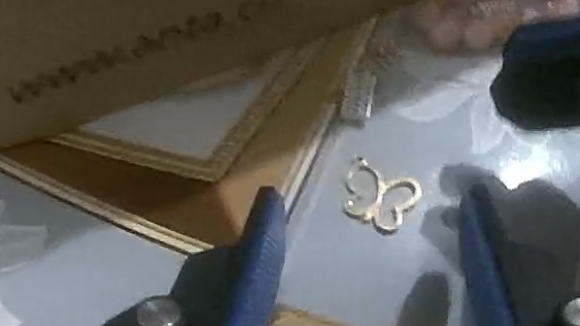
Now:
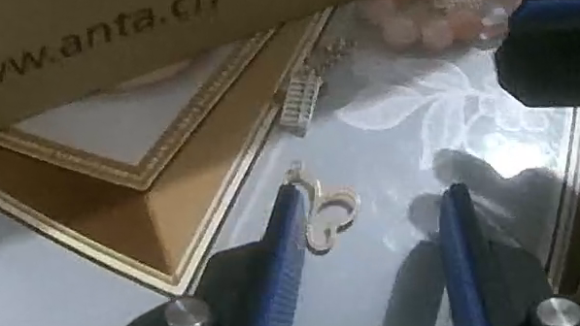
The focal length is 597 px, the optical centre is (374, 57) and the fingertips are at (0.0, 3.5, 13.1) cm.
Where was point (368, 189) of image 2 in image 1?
[426, 173]
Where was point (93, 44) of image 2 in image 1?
[164, 46]
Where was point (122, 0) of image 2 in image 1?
[192, 5]
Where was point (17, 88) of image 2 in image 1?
[88, 89]
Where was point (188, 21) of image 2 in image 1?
[253, 25]
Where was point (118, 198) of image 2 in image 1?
[190, 189]
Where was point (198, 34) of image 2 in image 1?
[262, 37]
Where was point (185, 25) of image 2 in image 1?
[249, 29]
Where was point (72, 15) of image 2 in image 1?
[144, 18]
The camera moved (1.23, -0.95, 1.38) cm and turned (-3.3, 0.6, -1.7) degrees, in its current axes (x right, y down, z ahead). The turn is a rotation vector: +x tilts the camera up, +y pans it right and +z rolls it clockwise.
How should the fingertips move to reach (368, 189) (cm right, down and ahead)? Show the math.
In image 1: (426, 173)
Lens distortion: small
Without the rotation = (426, 173) rotated by (3.3, -0.6, 1.7) degrees = (416, 139)
Disparity in y = 139 - 189 = -50 px
Pixels from centre = 139 - 57 = 82 px
Depth = (focal length * move down - pixels from centre * move ahead) / disparity = (597 * (-0.95) - 82 * 1.38) / (-50) = (-567.15 - 113.16) / (-50) = -680.31 / (-50) = 13.6 cm
Right of the camera = (x - centre x) * depth / focal length = (368 - 374) * 13.6 / 597 = -0.1 cm
Down from the camera = (y - centre y) * depth / focal length = (189 - 57) * 13.6 / 597 = 3.0 cm
Offset = (right, down, depth) - fingertips = (-0.1, 3.0, 13.6) - (0.0, 3.5, 13.1) = (-0.1, -0.5, 0.5) cm
Is that point where the fingertips would close? maybe
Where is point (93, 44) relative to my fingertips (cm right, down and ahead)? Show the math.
In image 1: (164, 46)
Lens distortion: too large to triangulate
Depth by eye ≈ 13.3 cm
Right of the camera ≈ -6.8 cm
Down from the camera ≈ -0.3 cm
Offset = (right, down, depth) - fingertips = (-6.8, -0.3, 13.3) - (0.0, 3.5, 13.1) = (-6.8, -3.8, 0.2) cm
Is that point where the fingertips would close? no
